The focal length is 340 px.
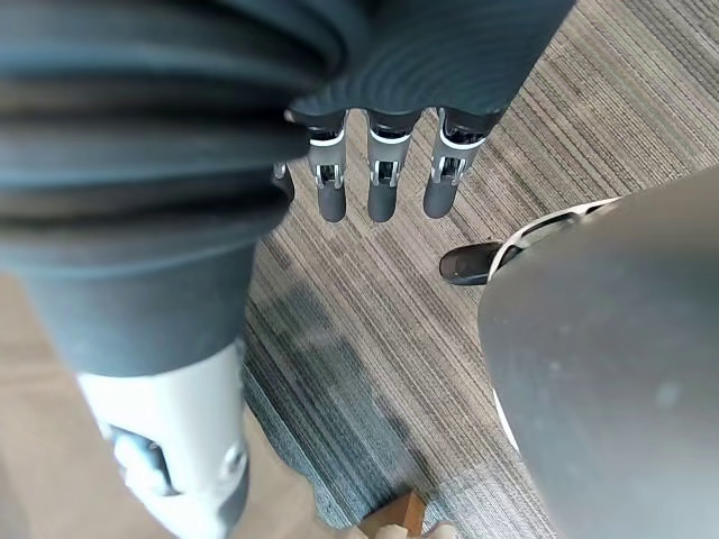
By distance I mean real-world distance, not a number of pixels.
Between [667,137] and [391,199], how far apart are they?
0.615 meters

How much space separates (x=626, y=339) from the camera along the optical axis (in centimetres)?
9.2

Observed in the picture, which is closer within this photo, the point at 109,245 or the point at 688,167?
the point at 109,245

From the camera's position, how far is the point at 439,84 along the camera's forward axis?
3.01 inches

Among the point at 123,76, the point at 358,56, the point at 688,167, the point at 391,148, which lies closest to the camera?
the point at 123,76

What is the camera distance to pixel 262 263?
26.85 inches

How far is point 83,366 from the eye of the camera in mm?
63

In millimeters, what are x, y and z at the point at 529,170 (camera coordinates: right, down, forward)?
(299, -188, 567)

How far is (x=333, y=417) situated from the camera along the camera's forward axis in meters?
0.648

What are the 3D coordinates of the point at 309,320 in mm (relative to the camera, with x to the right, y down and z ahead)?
(-80, 74, 658)

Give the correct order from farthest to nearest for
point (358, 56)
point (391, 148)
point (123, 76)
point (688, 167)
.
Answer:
point (688, 167) → point (391, 148) → point (358, 56) → point (123, 76)

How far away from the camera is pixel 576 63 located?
55.1 cm

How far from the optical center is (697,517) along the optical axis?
0.233 feet

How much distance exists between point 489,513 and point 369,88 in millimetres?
724

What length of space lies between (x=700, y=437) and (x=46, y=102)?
131mm

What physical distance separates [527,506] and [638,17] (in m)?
0.829

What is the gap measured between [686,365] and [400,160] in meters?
0.118

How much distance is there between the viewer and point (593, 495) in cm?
9.5

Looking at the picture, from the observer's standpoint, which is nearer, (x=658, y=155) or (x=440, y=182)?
(x=440, y=182)

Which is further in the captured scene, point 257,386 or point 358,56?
point 257,386

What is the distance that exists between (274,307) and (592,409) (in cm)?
62.1

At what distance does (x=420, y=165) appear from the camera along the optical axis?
2.003 feet

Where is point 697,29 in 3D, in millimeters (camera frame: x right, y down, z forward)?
(549, -401, 511)
